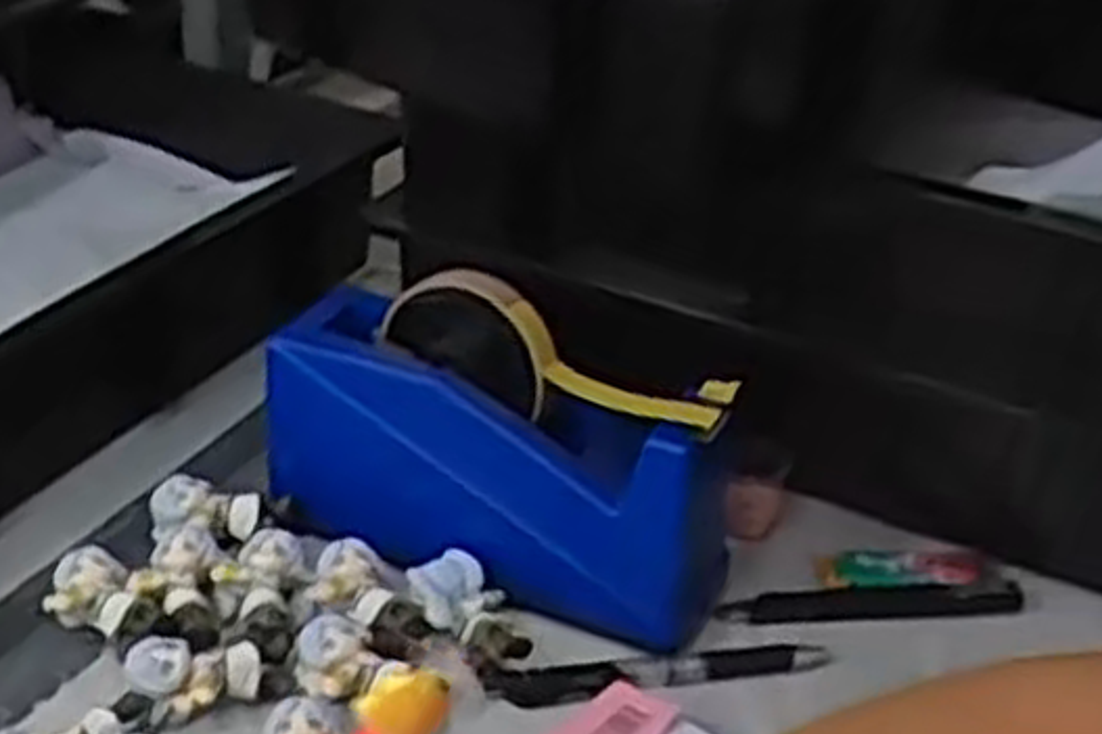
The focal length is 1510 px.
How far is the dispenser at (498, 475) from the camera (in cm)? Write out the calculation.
Edge pixels: (265, 412), (725, 528)
Real size parallel to the image plane ≈ 20.3 cm
Apparent size = sqrt((725 - 265)^2 + (528 - 412)^2) = 474 px
Depth = focal length * real size / apparent size = 1510 * 20.3 / 474 = 64.7 cm
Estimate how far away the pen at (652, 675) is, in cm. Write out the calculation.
Edge pixels: (483, 688), (831, 659)
Real size parallel to the image plane ≈ 14.0 cm
Apparent size = sqrt((831 - 483)^2 + (688 - 659)^2) = 349 px
Depth = focal length * real size / apparent size = 1510 * 14.0 / 349 = 60.6 cm
